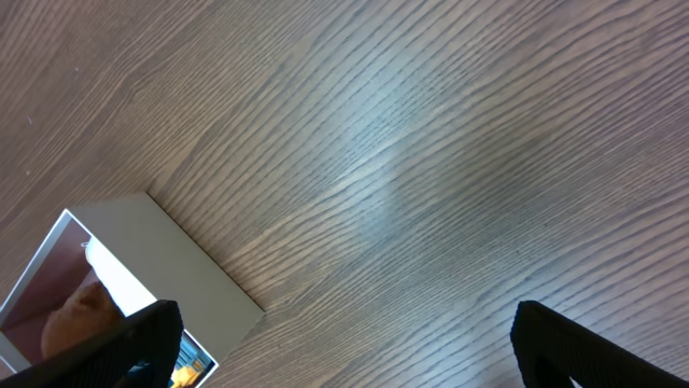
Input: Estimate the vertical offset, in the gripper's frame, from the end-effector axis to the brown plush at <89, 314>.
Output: Shift 19.1 cm down.
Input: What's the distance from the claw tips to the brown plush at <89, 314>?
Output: That's about 38.0 cm.
